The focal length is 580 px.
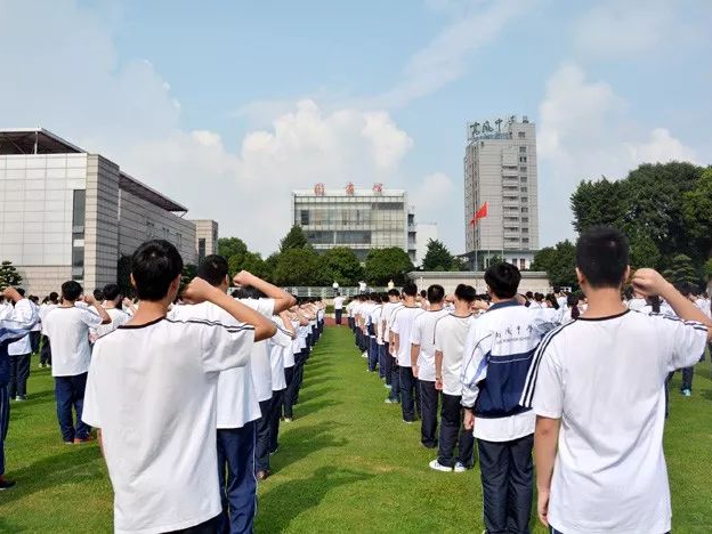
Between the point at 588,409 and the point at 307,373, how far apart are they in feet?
43.9

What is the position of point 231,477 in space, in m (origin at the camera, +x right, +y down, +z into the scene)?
(-0.95, 1.60, 4.41)

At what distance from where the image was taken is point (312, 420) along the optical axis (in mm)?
9594

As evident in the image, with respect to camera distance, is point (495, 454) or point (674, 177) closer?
point (495, 454)

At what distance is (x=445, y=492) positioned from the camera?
5976 mm

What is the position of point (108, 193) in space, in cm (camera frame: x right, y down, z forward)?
(-2335, -695, 5446)

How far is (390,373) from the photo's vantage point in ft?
39.0

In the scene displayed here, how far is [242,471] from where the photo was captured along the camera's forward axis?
441 centimetres

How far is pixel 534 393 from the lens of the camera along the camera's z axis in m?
2.71

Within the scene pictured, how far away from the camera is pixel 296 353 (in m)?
11.1

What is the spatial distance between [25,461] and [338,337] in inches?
825

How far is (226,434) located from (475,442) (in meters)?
4.58

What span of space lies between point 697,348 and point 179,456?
2331 mm

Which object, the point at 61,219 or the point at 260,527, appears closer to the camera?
the point at 260,527

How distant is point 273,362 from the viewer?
745cm

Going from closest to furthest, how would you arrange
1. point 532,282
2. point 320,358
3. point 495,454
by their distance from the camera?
point 495,454, point 320,358, point 532,282

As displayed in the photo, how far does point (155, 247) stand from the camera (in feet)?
8.63

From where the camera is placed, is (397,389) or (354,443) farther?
(397,389)

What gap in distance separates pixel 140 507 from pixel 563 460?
1.88 meters

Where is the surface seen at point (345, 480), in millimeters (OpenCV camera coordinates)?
(-119, 2326, 6323)

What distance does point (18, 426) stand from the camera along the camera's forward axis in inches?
362

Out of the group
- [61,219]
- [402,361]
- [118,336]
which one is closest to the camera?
[118,336]

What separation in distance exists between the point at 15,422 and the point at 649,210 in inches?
2193
